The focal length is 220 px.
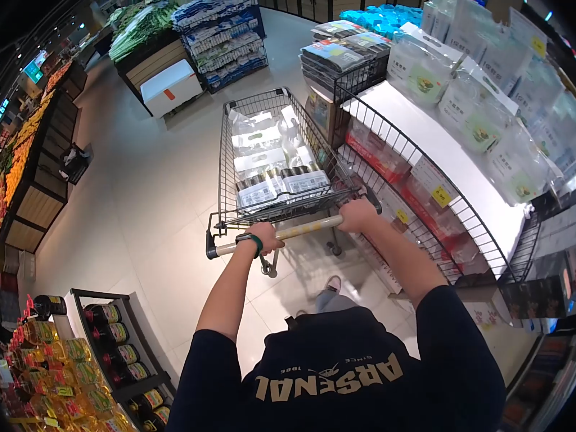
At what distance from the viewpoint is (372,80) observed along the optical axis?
26.24 inches

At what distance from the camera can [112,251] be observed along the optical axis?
161.2 cm

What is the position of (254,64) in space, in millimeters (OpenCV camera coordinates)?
(-353, -1705, 2039)

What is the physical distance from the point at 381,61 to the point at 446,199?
527 millimetres

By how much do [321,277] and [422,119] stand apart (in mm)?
1136

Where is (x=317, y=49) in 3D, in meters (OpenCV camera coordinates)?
(0.106, -0.559, 0.584)

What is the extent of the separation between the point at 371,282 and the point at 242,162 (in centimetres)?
110.7

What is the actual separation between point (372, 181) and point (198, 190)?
1260 mm

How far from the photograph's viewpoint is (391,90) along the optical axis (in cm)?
64.3

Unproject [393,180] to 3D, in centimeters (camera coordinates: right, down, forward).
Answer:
(41.2, -13.7, 78.8)

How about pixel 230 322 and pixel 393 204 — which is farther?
pixel 393 204

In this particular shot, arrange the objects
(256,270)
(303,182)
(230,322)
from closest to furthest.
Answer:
(230,322) < (303,182) < (256,270)

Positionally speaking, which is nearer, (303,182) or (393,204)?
(393,204)

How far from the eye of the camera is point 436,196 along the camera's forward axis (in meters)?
0.520

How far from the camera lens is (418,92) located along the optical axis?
0.584 m

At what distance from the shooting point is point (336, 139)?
0.837 metres

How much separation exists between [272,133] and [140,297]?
159.0cm

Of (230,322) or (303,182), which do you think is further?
(303,182)

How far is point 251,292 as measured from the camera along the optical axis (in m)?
1.463

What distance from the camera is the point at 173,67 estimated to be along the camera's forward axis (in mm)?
1652

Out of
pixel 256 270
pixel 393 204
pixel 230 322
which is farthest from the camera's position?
pixel 256 270

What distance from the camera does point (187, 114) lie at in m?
1.980

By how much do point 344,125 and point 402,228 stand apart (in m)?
0.494
